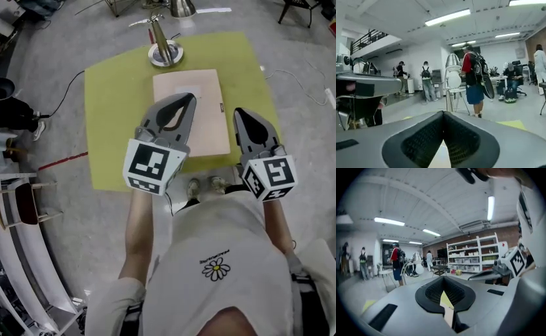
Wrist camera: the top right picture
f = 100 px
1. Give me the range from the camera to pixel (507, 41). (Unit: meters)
~4.437 m
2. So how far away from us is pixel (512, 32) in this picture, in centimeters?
~363.3 cm
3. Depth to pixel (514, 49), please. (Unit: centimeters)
~440.8 cm
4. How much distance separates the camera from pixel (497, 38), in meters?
~4.326 m
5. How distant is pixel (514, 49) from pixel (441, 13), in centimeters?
~463.3 cm
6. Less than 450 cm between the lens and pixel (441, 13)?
Yes
